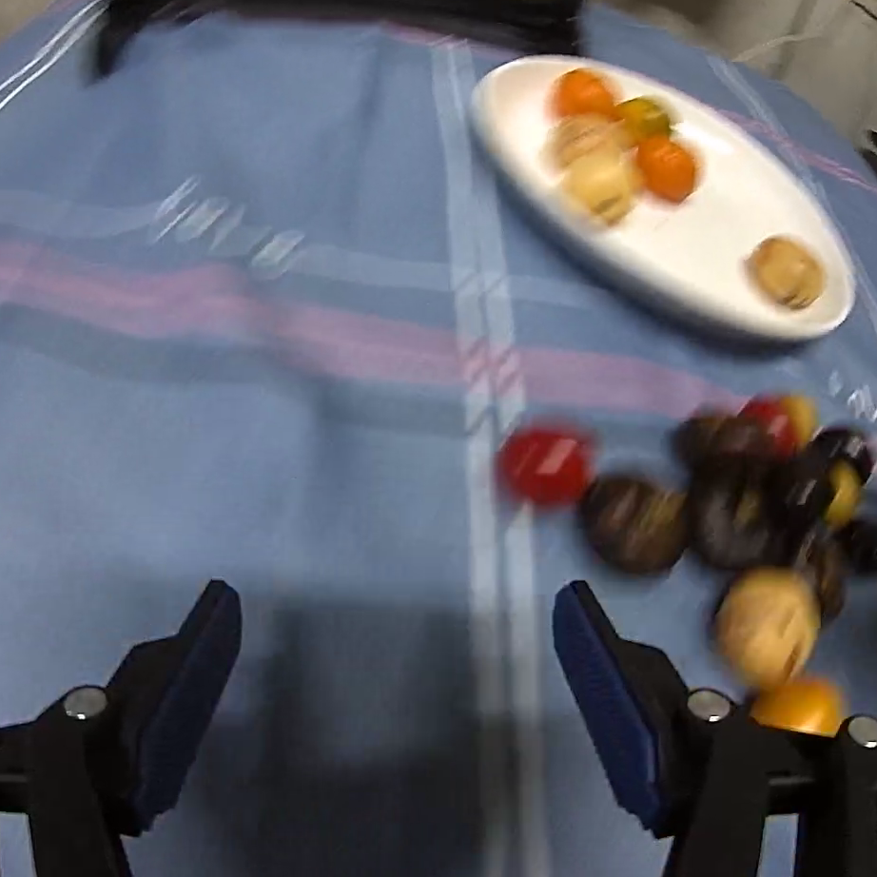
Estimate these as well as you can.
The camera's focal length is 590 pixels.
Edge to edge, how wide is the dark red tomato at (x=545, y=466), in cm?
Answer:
About 3 cm across.
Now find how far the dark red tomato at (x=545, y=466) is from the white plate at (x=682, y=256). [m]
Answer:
Around 0.18 m.
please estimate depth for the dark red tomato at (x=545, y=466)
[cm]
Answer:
That's 19 cm.
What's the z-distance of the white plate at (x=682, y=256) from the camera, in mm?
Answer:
That's 284 mm.
